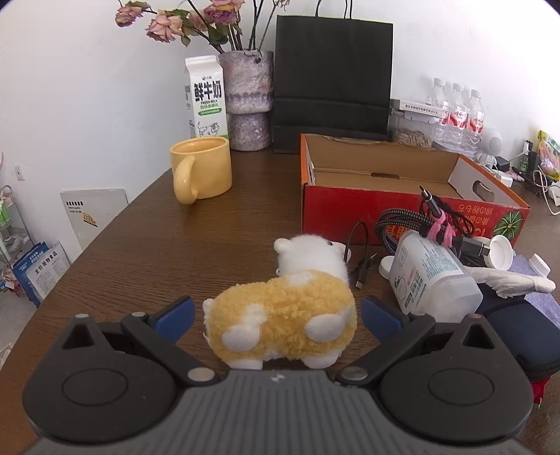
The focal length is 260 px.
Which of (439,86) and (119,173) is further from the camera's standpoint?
(119,173)

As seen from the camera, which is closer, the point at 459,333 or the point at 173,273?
the point at 459,333

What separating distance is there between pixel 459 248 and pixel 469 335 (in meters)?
0.124

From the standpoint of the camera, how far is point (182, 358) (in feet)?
0.214

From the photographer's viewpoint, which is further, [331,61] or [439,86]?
[439,86]

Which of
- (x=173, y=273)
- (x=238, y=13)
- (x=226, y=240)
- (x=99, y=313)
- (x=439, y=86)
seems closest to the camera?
(x=99, y=313)

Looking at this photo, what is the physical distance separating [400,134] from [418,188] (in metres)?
0.171

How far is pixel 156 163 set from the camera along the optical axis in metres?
0.752

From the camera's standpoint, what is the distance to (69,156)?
2.488 feet

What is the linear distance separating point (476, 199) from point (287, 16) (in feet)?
1.730

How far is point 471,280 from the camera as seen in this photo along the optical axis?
0.480 feet

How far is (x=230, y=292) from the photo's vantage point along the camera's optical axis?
0.169m

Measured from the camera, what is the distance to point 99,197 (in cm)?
84.9

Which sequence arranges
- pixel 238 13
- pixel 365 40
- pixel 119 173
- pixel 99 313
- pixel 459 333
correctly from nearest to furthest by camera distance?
pixel 459 333, pixel 99 313, pixel 238 13, pixel 365 40, pixel 119 173

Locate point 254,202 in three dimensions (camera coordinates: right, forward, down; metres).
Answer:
(-0.035, 0.379, -0.046)

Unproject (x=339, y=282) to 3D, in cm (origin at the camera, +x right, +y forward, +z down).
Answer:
(4.0, 16.8, 3.2)

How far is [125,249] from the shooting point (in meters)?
0.288

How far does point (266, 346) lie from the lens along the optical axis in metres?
0.152

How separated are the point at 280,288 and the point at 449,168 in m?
0.474

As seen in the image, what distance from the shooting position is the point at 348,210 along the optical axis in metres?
0.262

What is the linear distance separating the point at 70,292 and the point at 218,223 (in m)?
0.210

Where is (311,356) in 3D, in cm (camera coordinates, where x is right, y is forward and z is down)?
(2.1, 15.3, 7.8)

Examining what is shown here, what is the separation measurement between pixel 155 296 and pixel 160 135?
0.638m
